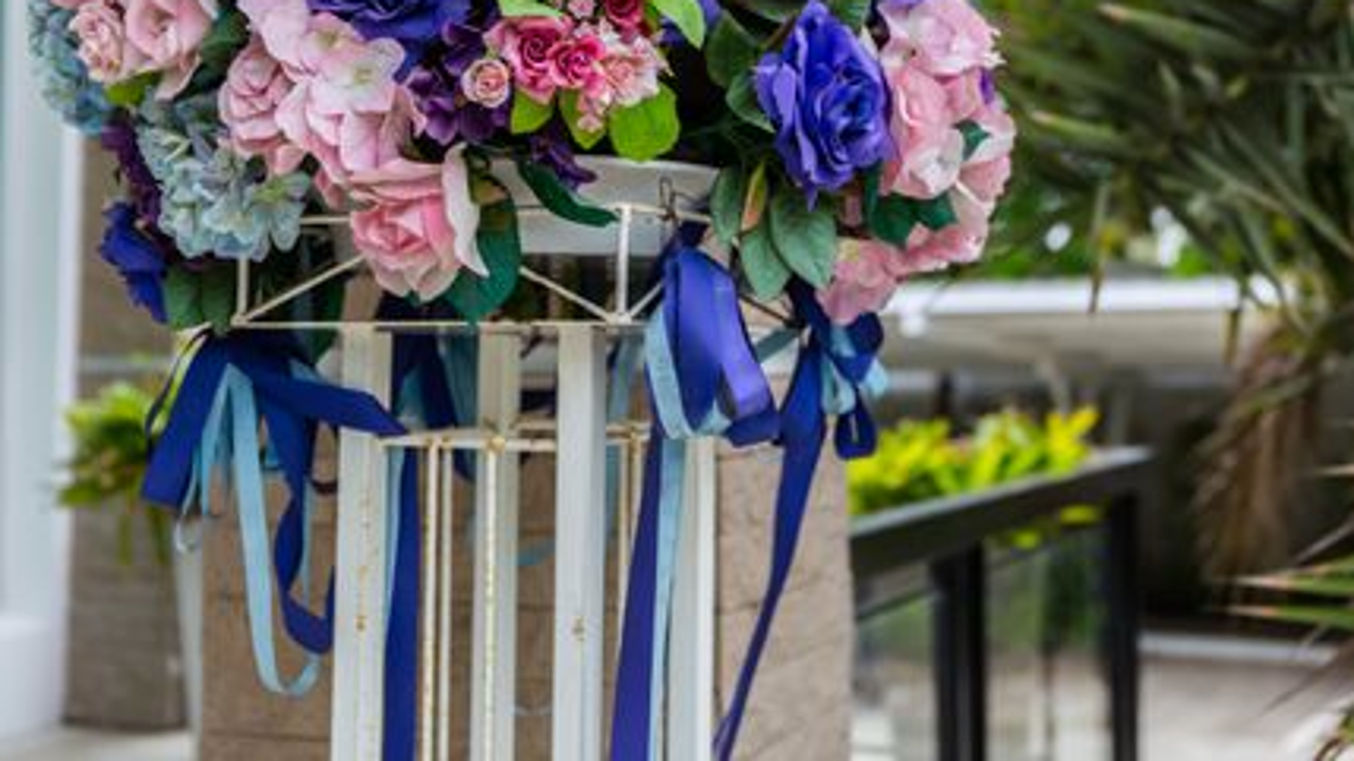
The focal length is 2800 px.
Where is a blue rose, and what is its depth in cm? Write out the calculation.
Pixel: (825, 102)
Edges: (809, 1), (837, 187)
Span in the image = √((837 - 809)² + (187 - 1)²) = 188 px
True span ≈ 10.0 cm
Depth = focal length · true span / span in the image = 2800 · 10.0 / 188 = 148.9 cm
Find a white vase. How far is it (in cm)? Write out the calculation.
Pixel: (613, 197)
Edges: (519, 222), (711, 187)
Span in the image = √((711 - 519)² + (222 - 187)²) = 195 px
True span ≈ 10.8 cm
Depth = focal length · true span / span in the image = 2800 · 10.8 / 195 = 155.1 cm
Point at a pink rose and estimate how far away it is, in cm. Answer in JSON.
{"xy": [165, 1], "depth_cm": 146.4}
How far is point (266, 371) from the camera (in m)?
1.590
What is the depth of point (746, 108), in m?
1.499
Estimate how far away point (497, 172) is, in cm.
149.8
